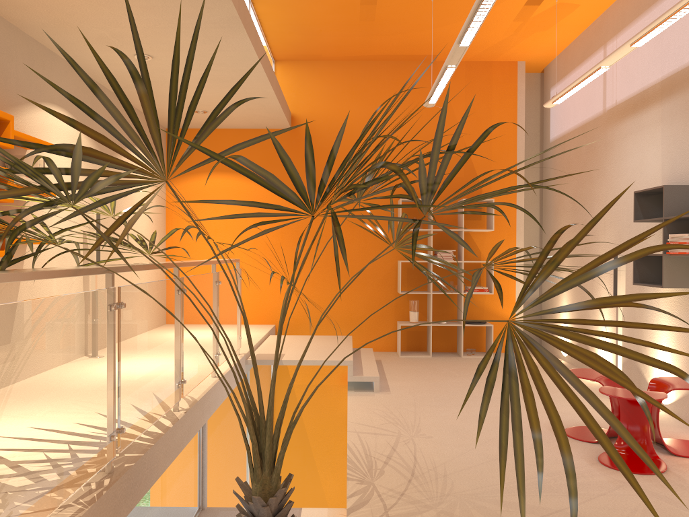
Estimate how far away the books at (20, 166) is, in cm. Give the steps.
Edge pixels: (4, 171), (41, 167)
Physical size ~ 26.4 cm
Size in the image = sqrt((41 - 4)**2 + (171 - 167)**2) = 37 px
Focal length ~ 600 px
Depth = focal length * physical size / size in the image = 600 * 26.4 / 37 = 428.1 cm
